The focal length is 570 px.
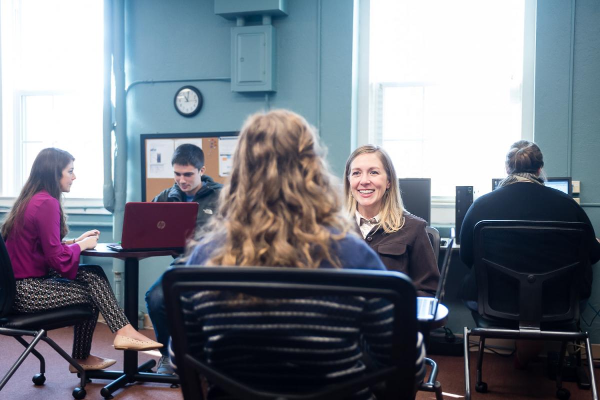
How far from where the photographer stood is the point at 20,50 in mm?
4930

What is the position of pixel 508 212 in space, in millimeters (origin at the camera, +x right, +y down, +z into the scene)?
(997, 62, 2711)

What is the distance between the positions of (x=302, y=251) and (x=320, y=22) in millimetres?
3271

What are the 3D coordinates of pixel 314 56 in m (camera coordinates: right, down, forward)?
(0.10, -1.03, 4.06)

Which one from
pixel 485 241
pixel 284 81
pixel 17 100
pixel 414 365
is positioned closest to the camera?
pixel 414 365

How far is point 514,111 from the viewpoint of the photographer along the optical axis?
3.90 m

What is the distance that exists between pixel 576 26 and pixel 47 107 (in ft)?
13.6

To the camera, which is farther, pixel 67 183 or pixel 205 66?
pixel 205 66

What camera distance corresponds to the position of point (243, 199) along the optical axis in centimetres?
111

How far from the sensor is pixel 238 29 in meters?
4.04

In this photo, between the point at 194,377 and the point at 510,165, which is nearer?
the point at 194,377

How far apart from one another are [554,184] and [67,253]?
2.80 meters

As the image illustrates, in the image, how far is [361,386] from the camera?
99 cm

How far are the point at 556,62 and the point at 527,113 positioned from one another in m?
0.37

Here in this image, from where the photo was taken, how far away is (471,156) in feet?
13.1

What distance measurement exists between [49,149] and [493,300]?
2.32 m

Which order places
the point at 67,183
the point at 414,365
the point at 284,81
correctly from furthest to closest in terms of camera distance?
1. the point at 284,81
2. the point at 67,183
3. the point at 414,365

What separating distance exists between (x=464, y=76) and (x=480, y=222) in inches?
74.2

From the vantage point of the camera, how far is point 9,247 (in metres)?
2.76

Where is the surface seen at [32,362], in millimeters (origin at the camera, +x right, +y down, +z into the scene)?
(-1615, 980, 3426)

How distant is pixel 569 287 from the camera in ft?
8.11

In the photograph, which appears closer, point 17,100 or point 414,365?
point 414,365

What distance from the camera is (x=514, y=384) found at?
122 inches
